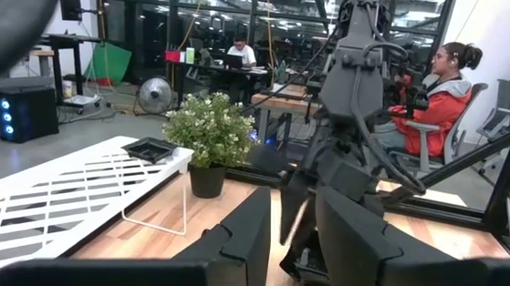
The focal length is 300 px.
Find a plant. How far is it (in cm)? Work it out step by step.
Position in the image: (208, 128)
Edge pixels: (164, 132), (252, 128)
Size in the image = √((252 - 164)² + (132 - 128)²) = 88 px
Actual size ≈ 16.8 cm
Depth = focal length · actual size / size in the image = 300 · 16.8 / 88 = 57.3 cm
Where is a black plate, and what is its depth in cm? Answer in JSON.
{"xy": [150, 148], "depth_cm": 43.3}
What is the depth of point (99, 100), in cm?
361.1
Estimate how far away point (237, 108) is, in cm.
59.9
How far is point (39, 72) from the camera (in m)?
3.12
